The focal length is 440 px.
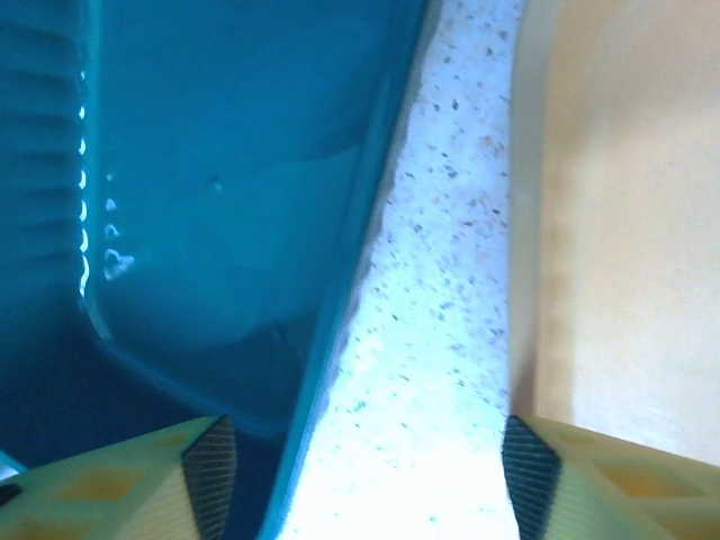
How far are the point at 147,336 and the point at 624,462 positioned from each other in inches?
8.23

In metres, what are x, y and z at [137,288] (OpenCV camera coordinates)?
(-0.107, 0.007, 0.209)

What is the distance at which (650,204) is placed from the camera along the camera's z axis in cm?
12.6

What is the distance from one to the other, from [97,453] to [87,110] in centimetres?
16.6

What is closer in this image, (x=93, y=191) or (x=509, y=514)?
(x=509, y=514)

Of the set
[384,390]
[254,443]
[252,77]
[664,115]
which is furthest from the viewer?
[254,443]

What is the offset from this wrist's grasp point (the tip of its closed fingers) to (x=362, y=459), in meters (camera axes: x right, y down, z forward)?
(-0.001, 0.048, 0.103)

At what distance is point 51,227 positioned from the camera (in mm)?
190

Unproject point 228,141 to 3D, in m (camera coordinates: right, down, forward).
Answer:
(-0.051, -0.051, 0.169)

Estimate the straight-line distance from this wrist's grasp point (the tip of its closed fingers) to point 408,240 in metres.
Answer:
0.08

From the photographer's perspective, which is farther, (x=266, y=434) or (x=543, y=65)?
(x=266, y=434)

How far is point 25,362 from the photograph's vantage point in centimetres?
19.5

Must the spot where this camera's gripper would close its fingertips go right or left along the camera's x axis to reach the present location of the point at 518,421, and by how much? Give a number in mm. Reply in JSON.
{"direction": "right", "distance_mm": 29}

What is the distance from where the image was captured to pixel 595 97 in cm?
12.3

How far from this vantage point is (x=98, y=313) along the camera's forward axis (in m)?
0.22

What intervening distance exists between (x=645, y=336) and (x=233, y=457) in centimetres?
12.5

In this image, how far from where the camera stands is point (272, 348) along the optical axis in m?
0.19

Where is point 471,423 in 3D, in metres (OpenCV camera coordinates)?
(0.043, 0.058, 0.170)

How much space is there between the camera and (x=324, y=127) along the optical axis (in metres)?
0.15

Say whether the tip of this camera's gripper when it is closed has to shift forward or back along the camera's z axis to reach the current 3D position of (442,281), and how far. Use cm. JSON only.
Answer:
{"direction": "forward", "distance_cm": 6.5}

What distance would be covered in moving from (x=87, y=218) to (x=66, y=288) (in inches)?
1.44

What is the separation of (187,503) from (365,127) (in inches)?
4.76

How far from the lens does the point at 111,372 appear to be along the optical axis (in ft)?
0.72

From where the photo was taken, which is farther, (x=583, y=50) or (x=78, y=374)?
(x=78, y=374)

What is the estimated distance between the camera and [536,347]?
14.8 centimetres

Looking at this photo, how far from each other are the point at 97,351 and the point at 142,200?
87 millimetres

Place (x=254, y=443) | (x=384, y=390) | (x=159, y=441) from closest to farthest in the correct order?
(x=159, y=441) → (x=384, y=390) → (x=254, y=443)
